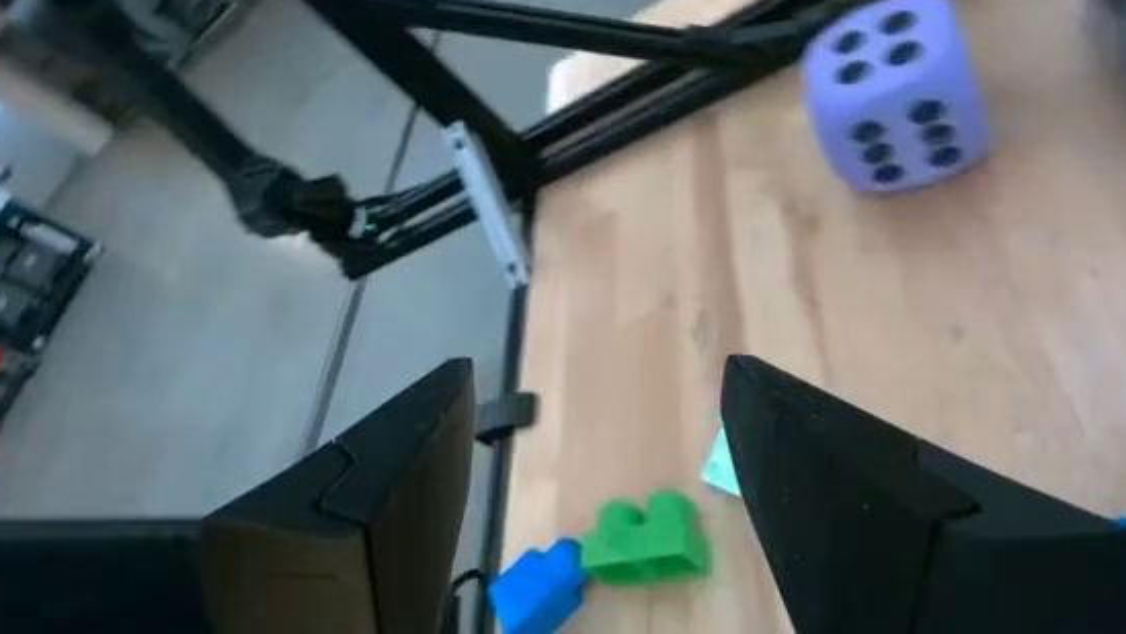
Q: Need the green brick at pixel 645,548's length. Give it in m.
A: about 0.065 m
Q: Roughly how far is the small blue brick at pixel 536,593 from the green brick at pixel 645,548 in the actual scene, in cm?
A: about 7.4 cm
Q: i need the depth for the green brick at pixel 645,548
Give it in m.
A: about 0.343 m
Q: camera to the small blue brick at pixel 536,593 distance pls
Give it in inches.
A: about 14.7 in
